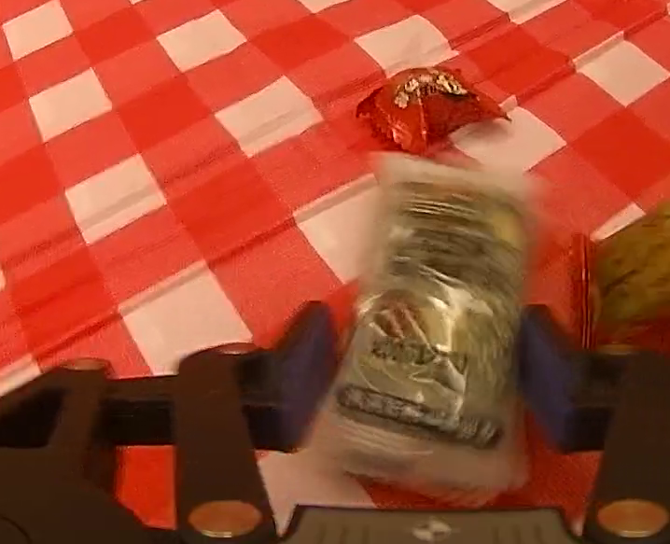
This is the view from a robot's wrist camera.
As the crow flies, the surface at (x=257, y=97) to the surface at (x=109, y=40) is 74 mm.
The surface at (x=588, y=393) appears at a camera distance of 98 mm.
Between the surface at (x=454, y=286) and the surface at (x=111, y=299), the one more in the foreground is the surface at (x=454, y=286).
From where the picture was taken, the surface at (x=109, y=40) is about 253 mm away.
